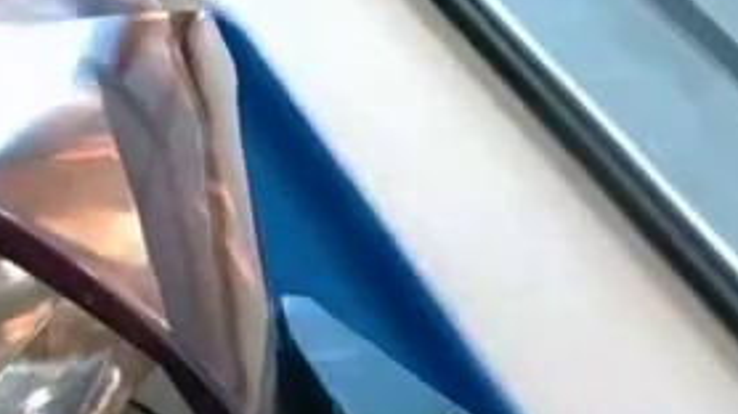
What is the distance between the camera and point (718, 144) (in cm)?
188.5

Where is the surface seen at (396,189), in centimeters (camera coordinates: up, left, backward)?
(1.1, -1.5, -55.1)

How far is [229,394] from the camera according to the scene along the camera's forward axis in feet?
0.25

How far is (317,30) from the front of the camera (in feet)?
1.96

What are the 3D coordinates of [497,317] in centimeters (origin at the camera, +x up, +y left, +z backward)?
(-6.4, -7.2, -52.7)

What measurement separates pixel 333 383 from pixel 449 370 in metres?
0.42

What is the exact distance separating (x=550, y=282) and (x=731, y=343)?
0.11 meters

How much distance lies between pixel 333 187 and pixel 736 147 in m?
1.56

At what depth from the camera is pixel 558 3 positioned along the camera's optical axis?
6.472ft

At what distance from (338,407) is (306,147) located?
456 mm

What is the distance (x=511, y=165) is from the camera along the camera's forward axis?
1.902 feet

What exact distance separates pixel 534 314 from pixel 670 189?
0.12 metres

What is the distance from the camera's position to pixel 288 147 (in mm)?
536

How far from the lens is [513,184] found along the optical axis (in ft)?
1.88

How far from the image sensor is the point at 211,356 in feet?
0.27

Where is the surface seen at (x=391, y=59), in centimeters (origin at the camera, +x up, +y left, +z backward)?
(10.0, -1.3, -60.0)

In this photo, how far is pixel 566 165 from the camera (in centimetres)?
59.0

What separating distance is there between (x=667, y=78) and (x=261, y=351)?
77.72 inches
